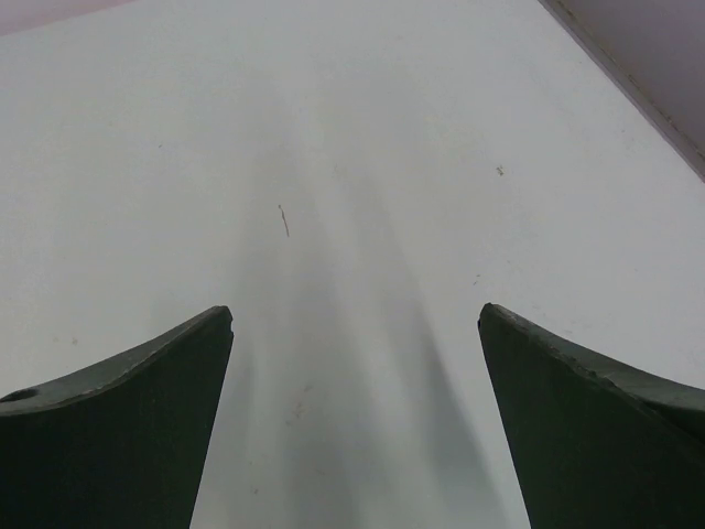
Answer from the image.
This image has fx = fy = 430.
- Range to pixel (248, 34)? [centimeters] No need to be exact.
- Measured from the camera, pixel (248, 34) is 38 cm away.
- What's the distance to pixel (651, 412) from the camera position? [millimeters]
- In this image, the depth of pixel (651, 412) is roughly 63 mm.
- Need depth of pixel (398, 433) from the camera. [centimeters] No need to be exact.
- The distance between the lens and pixel (398, 433) is 20 cm.
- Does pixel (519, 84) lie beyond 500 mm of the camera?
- no
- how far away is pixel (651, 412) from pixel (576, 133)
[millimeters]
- Pixel (576, 133) and pixel (651, 412) sit about 266 mm from each other.
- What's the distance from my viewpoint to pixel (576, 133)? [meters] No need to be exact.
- From the lens, pixel (576, 133) is about 0.28 m away.
